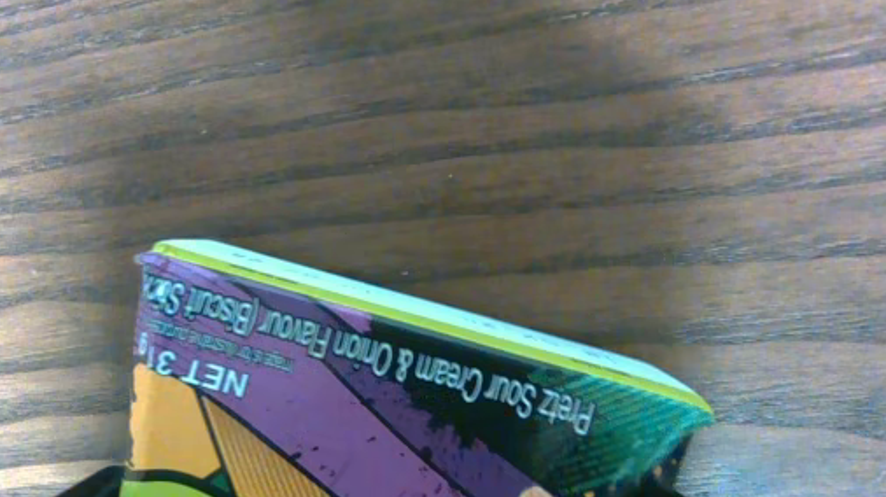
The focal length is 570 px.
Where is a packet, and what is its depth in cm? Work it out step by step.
Pixel: (354, 413)
Endpoints: (130, 422), (674, 473)
Size in the image = √((674 − 130)² + (473 − 422)²) = 546 px
True size ≈ 7.2 cm
Distance from the camera = focal length × true size / size in the image = 570 × 7.2 / 546 = 7.5 cm
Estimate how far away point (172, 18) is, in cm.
10.3
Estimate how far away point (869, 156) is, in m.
0.09
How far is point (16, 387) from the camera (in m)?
0.12
